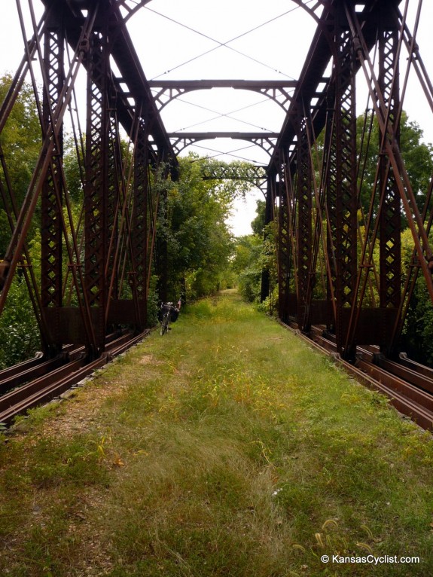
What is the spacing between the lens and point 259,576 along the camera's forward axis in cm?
219

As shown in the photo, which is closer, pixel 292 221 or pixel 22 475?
pixel 22 475

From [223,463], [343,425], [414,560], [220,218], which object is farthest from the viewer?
[220,218]

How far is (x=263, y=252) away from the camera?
19.1 meters

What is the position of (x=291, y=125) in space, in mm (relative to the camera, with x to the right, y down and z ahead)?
(2528, -5474, 13555)

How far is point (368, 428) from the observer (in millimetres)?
4156

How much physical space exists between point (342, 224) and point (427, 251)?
3.32 meters

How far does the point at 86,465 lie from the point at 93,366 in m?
3.76

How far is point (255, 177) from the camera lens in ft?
68.7

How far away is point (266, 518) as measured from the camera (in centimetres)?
266

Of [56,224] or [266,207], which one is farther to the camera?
[266,207]

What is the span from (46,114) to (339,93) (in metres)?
5.29

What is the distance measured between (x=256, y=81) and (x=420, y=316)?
8437 millimetres

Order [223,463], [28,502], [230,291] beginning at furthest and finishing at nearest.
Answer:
1. [230,291]
2. [223,463]
3. [28,502]

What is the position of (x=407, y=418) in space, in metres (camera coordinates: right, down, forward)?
(2.09, 1.42, 4.42)

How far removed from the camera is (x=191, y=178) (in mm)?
18266

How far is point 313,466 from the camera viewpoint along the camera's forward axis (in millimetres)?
3367

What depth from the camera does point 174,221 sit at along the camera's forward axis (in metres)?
17.0

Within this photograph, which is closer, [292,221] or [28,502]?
[28,502]

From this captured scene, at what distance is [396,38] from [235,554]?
7.67 metres

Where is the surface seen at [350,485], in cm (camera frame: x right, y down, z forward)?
(102, 149, 306)

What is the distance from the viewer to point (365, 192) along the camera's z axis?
24562 mm

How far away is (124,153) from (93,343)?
36.5 ft
